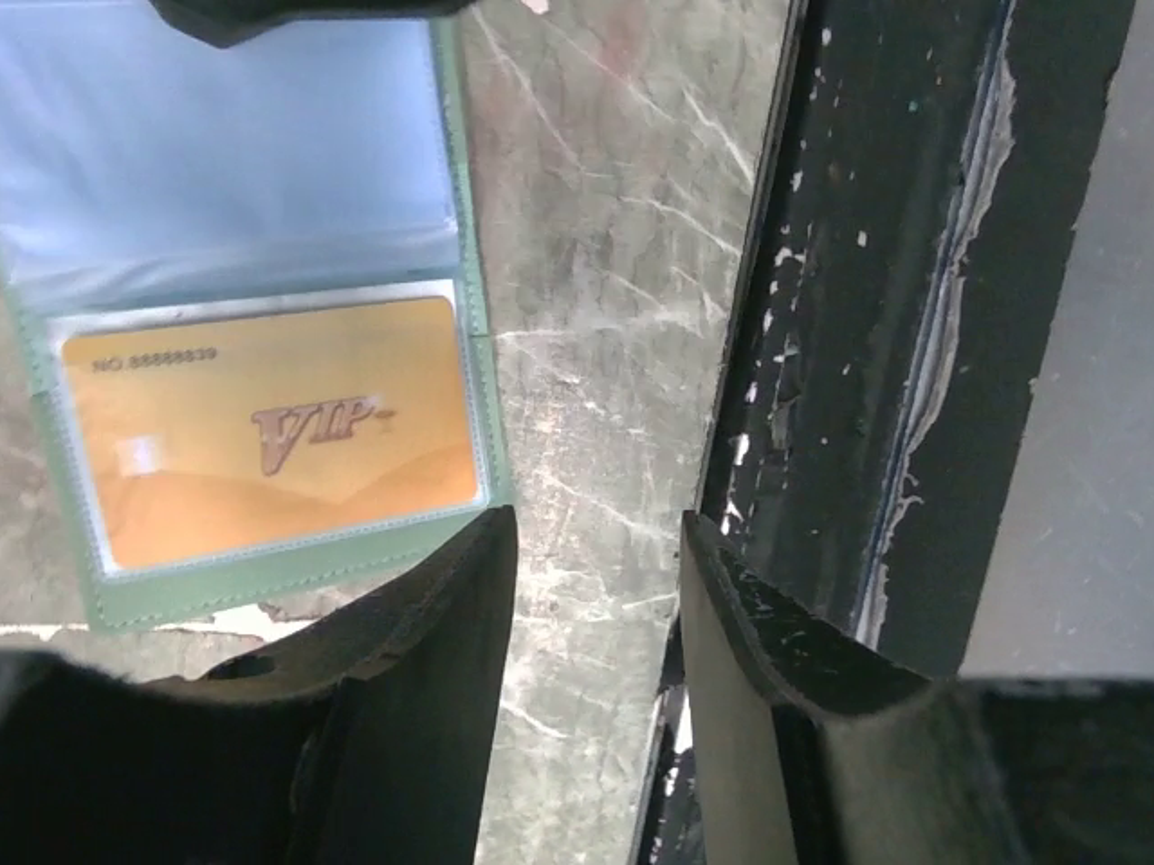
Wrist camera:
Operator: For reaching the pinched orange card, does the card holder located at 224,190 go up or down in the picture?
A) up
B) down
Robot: B) down
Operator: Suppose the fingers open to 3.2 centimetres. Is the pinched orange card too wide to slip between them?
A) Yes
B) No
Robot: A) Yes
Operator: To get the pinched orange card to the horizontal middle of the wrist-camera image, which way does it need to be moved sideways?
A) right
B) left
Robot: A) right
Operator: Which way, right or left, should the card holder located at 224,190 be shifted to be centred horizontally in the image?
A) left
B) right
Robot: B) right
